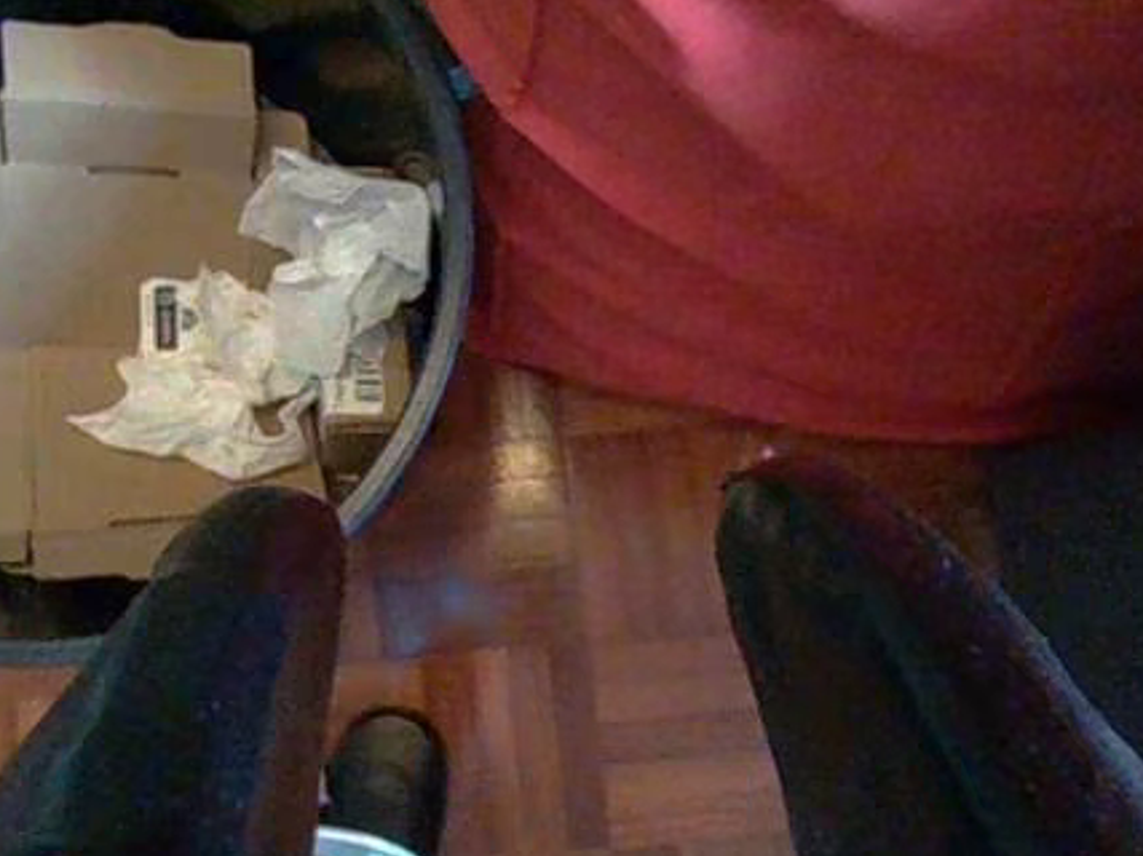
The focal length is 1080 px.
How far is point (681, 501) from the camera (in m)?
0.647
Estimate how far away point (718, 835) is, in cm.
64.1
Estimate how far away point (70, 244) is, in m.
0.489
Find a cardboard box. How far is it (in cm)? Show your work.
Location: (95, 175)
Edge pixels: (116, 25), (116, 573)
Size in the image = 573 - 25 = 548 px
Physical size ≈ 23.6 cm
Distance from the camera = focal length · physical size / size in the image = 1080 · 23.6 / 548 = 46.5 cm
